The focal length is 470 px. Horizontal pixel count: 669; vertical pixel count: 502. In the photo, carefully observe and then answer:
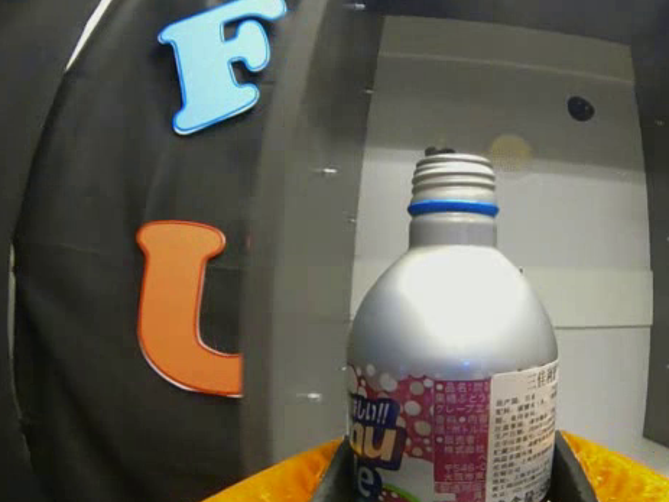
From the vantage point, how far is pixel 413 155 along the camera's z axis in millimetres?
510

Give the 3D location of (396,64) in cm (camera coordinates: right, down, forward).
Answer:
(6.7, -26.5, 53.5)

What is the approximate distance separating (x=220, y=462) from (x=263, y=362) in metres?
0.51

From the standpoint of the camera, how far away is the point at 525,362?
10.1 centimetres

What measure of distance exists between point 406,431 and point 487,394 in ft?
0.07

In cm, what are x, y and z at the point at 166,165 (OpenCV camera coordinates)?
(-29.7, -15.8, 75.4)

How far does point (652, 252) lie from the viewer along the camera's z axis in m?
0.43

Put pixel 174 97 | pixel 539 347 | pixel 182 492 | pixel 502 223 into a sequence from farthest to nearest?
1. pixel 174 97
2. pixel 182 492
3. pixel 502 223
4. pixel 539 347

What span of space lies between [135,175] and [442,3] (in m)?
0.58

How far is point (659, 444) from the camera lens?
370 mm

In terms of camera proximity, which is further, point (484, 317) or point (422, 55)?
point (422, 55)

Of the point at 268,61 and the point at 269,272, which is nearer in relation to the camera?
the point at 269,272

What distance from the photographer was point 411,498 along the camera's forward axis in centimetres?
10.3

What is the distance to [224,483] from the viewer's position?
0.60m

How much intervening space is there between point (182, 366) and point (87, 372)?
187mm

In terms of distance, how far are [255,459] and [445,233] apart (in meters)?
0.16

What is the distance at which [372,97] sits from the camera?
1.740 ft

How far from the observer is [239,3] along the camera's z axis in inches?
33.47

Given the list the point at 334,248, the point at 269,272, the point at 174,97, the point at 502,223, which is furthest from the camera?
the point at 174,97

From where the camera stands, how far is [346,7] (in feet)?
0.96

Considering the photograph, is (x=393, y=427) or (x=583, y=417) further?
(x=583, y=417)

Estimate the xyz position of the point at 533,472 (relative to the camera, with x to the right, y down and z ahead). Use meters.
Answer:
(0.048, 0.068, 0.102)

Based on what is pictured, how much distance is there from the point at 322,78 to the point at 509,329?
22.0cm
